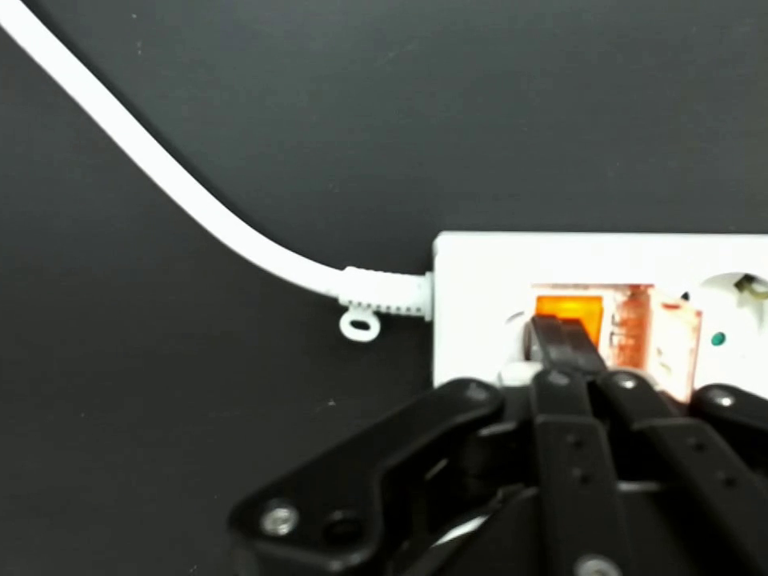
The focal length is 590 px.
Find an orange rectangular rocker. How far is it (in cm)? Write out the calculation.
Location: (578, 307)
Edges: (536, 314), (602, 321)
Size in the image = √((602 - 536)² + (321 - 314)²) = 66 px
Physical size ≈ 2.1 cm
Distance = focal length × physical size / size in the image = 590 × 2.1 / 66 = 18.8 cm
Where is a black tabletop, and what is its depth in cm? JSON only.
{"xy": [659, 120], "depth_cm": 19.2}
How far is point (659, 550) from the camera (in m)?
0.083
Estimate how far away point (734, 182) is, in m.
0.198
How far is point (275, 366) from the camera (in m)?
0.210
